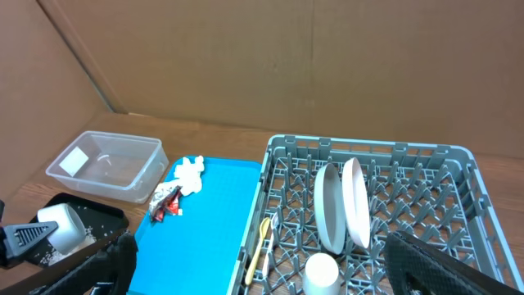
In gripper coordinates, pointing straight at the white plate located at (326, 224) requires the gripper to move down.
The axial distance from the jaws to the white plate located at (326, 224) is 31.8 centimeters.
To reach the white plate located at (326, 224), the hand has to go right.
